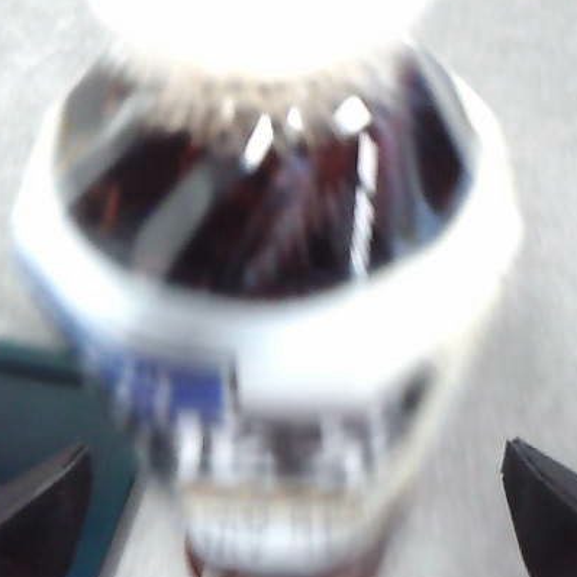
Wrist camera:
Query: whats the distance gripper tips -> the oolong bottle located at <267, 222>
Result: Estimated at 7.3cm.
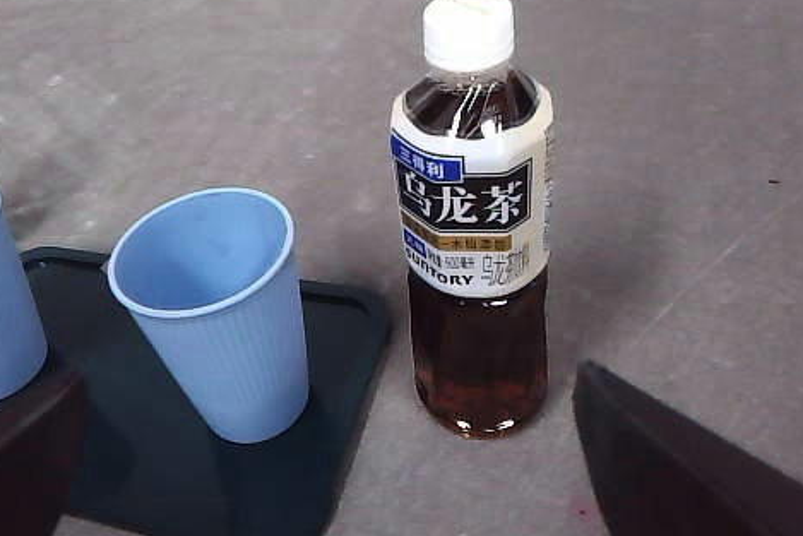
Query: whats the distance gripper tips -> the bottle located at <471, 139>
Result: Estimated at 15.9cm.
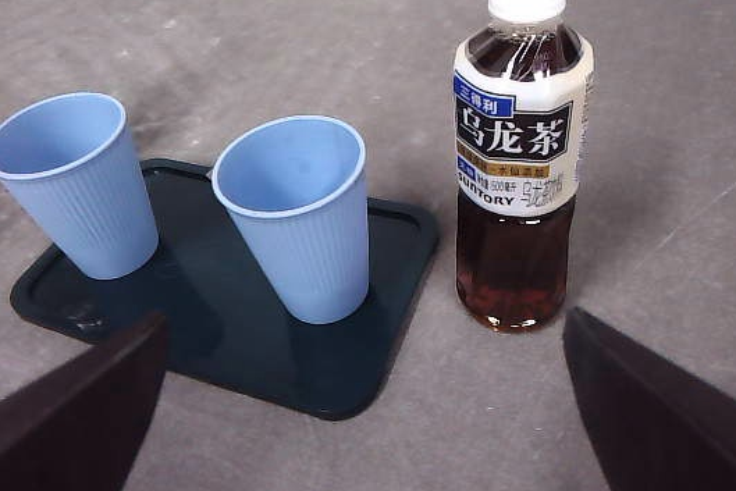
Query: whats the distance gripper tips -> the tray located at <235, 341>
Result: Estimated at 27.9cm.
